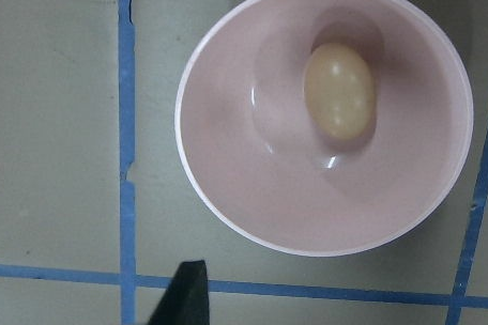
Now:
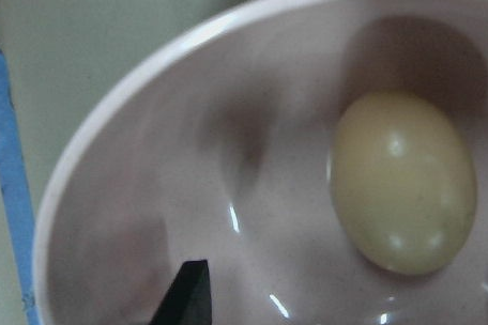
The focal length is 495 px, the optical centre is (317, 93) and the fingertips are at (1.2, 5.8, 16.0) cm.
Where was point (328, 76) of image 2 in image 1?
[304, 38]
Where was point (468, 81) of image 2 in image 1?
[376, 44]
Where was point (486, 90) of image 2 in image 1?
[386, 49]
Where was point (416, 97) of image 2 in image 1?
[347, 46]
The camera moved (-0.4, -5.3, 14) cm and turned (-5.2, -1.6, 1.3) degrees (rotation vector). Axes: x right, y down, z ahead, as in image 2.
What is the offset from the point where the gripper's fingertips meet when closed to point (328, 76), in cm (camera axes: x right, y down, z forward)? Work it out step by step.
In image 1: (304, 38)
Lens distortion: small
Without the rotation = (304, 38) rotated by (5.2, 1.6, -1.3) degrees = (316, -8)
Parallax in y = -8 − 76 = -84 px
Pixels from centre = -8 − 93 = -101 px
Depth = (focal length × move down − pixels from centre × move ahead) / parallax = (495 × (-5.3) − (-101) × 14) / (-84) = (-2623.5 − (-1414)) / (-84) = -1209.5 / (-84) = 14.4 cm
Right of the camera = (x − centre x) × depth / focal length = (328 − 317) × 14.4 / 495 = 0.3 cm
Down from the camera = (y − centre y) × depth / focal length = (76 − 93) × 14.4 / 495 = -0.5 cm
Offset = (right, down, depth) − fingertips = (0.3, -0.5, 14.4) − (1.2, 5.8, 16.0) = (-0.9, -6.3, -1.6) cm
Between the fingers? no
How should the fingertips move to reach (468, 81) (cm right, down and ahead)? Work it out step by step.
In image 1: (376, 44)
Lens distortion: small
Without the rotation = (376, 44) rotated by (5.2, 1.6, -1.3) degrees = (389, -4)
Parallax in y = -4 − 81 = -85 px
Pixels from centre = -4 − 93 = -97 px
Depth = (focal length × move down − pixels from centre × move ahead) / parallax = (495 × (-5.3) − (-97) × 14) / (-85) = (-2623.5 − (-1358)) / (-85) = -1265.5 / (-85) = 14.9 cm
Right of the camera = (x − centre x) × depth / focal length = (468 − 317) × 14.9 / 495 = 4.5 cm
Down from the camera = (y − centre y) × depth / focal length = (81 − 93) × 14.9 / 495 = -0.4 cm
Offset = (right, down, depth) − fingertips = (4.5, -0.4, 14.9) − (1.2, 5.8, 16.0) = (3.3, -6.2, -1.1) cm
Between the fingers? no
